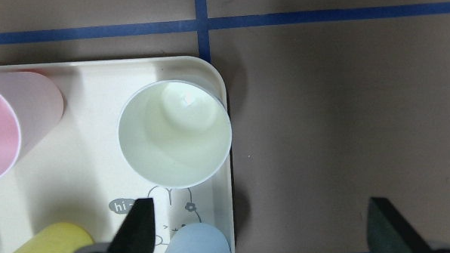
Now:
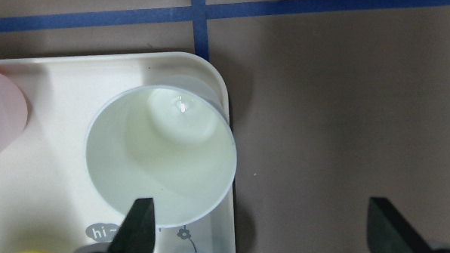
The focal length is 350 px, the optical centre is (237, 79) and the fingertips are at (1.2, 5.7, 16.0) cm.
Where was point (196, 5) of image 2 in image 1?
[200, 19]
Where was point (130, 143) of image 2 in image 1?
[148, 128]
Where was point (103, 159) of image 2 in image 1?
[128, 139]
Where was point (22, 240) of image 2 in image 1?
[56, 213]
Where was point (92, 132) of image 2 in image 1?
[120, 117]
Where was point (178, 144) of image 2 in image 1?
[186, 130]
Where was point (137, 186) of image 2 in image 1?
[154, 161]
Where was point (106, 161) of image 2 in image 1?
[130, 141]
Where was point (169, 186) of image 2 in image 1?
[179, 161]
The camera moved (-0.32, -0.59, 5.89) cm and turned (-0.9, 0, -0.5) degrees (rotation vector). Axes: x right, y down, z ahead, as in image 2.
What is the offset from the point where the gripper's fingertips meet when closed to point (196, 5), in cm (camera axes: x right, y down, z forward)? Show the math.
Same point in image 1: (200, 19)
Lens distortion: small
With the camera's turn undone = (200, 19) rotated by (0.9, 0, 0.5) degrees = (200, 13)
Parallax in y = 13 − 5 = 8 px, too small to triangulate
Estimated depth ≈ 24.4 cm
Right of the camera = (x − centre x) × depth / focal length = (196 − 237) × 24.4 / 350 = -2.9 cm
Down from the camera = (y − centre y) × depth / focal length = (5 − 79) × 24.4 / 350 = -5.2 cm
Offset = (right, down, depth) − fingertips = (-2.9, -5.2, 24.4) − (1.2, 5.7, 16.0) = (-4.1, -10.9, 8.4) cm
Between the fingers? no
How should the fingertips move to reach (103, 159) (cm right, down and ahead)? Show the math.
Same point in image 1: (128, 139)
Lens distortion: small
With the camera's turn undone = (128, 139) rotated by (0.9, 0, 0.5) degrees = (128, 132)
Parallax in y = 132 − 159 = -27 px
Pixels from centre = 132 − 79 = 53 px
Depth = (focal length × move down − pixels from centre × move ahead) / parallax = (350 × (-0.59) − 53 × 5.89) / (-27) = (-206.5 − 312.17) / (-27) = -518.67 / (-27) = 19.2 cm
Right of the camera = (x − centre x) × depth / focal length = (103 − 237) × 19.2 / 350 = -7.4 cm
Down from the camera = (y − centre y) × depth / focal length = (159 − 79) × 19.2 / 350 = 4.4 cm
Offset = (right, down, depth) − fingertips = (-7.4, 4.4, 19.2) − (1.2, 5.7, 16.0) = (-8.6, -1.3, 3.2) cm
Between the fingers? no
